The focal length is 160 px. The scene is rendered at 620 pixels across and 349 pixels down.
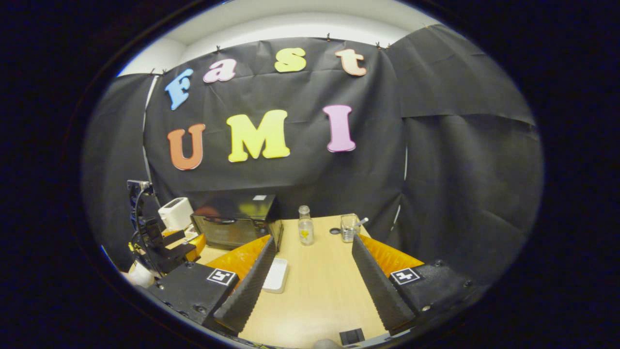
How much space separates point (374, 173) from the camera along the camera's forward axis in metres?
0.88

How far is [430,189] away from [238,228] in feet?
3.08

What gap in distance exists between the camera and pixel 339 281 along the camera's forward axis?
0.39 meters

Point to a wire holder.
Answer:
[349,228]

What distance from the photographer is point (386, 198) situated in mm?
929

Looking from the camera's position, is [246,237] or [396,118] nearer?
[246,237]

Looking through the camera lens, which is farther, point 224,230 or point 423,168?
point 423,168

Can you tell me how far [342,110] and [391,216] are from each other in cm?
85.8

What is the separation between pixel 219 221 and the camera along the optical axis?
1.587 feet

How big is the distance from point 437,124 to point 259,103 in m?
0.96

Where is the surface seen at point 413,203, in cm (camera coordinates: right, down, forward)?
(64.3, 17.8, 79.6)

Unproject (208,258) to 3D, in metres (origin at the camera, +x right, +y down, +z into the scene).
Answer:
(-0.423, 0.373, 0.454)

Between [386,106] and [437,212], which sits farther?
[386,106]

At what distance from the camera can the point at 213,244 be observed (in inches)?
21.08

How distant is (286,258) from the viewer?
0.52 metres

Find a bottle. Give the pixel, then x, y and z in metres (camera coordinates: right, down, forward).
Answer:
(305, 231), at (-0.020, 0.238, 0.575)

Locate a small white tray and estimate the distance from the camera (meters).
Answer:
(276, 275), 0.411 meters

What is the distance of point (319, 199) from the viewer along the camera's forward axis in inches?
35.52

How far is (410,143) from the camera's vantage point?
2.561 feet

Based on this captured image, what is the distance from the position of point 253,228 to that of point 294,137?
562 millimetres
